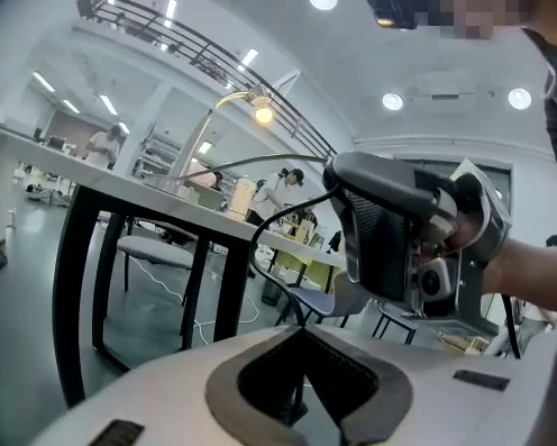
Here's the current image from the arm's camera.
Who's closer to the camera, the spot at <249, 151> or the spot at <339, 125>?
I'd say the spot at <249, 151>.
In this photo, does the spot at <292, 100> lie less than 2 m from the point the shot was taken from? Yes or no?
No
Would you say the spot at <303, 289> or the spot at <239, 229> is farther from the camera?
The spot at <303, 289>, it's more distant.
